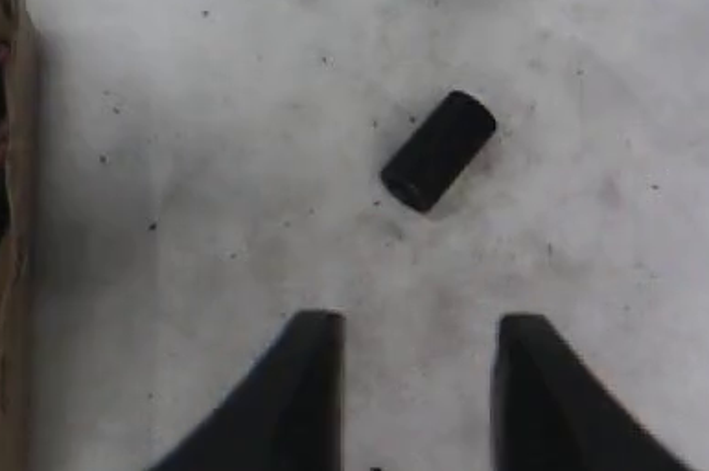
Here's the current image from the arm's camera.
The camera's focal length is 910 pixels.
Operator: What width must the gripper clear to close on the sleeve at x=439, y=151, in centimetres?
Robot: 1.6
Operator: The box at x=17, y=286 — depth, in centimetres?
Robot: 20.9
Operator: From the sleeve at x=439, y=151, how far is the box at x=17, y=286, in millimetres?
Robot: 103
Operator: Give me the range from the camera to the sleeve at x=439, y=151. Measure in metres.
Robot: 0.229
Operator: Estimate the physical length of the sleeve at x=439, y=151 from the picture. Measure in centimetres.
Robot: 3.3
